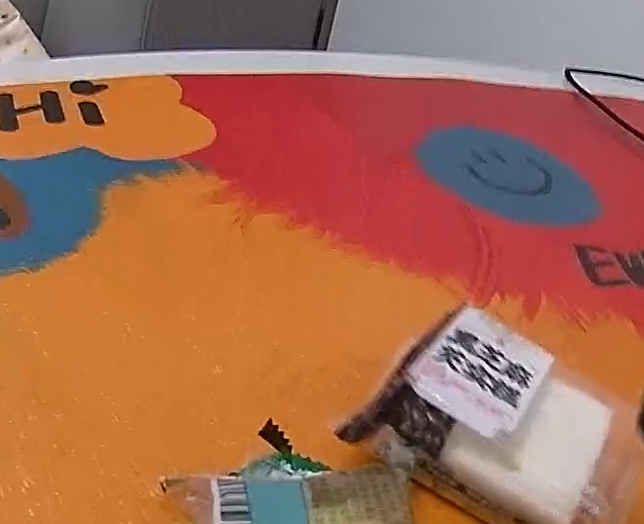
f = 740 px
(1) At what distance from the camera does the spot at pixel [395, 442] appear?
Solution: Roughly 18.3 cm.
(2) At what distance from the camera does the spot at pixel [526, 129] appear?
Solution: Roughly 40.5 cm.
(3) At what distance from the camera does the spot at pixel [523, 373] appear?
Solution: Roughly 19.2 cm.
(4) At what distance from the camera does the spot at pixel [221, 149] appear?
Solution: Roughly 31.8 cm.
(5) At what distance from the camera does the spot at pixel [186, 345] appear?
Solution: Roughly 21.9 cm.
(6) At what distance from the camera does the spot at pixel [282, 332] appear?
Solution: Roughly 23.2 cm.
